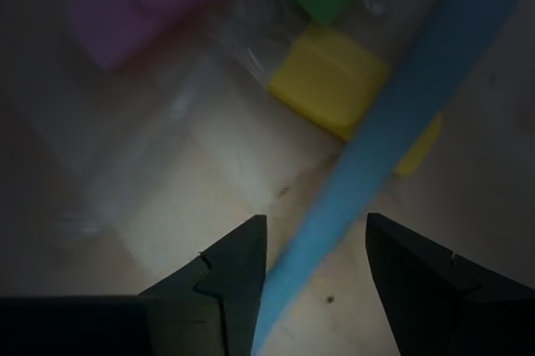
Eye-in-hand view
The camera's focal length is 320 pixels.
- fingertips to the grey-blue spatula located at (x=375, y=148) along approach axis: 0.8 centimetres
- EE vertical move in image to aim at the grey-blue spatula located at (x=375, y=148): up
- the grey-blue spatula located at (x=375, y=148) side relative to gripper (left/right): right
